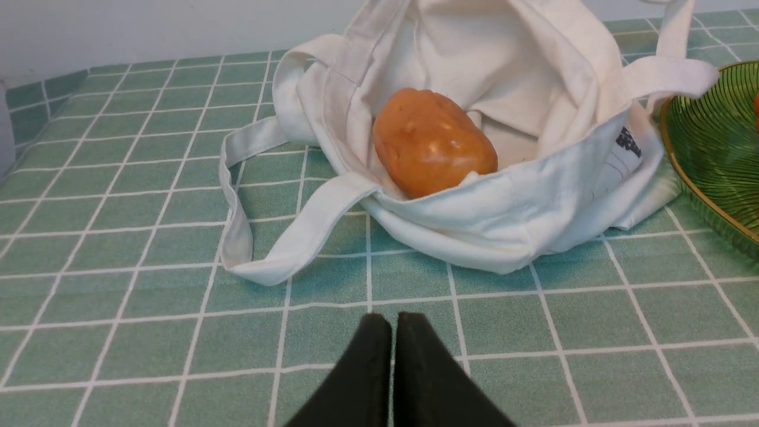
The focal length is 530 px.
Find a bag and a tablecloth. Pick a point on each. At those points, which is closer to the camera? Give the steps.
Bag: at (510, 208), depth ≈ 26.5 cm
Tablecloth: at (119, 267), depth ≈ 32.7 cm
Comparison: 26.5 < 32.7
Answer: bag
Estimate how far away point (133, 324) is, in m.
0.294
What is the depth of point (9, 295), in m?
0.314
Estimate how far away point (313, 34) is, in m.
0.533
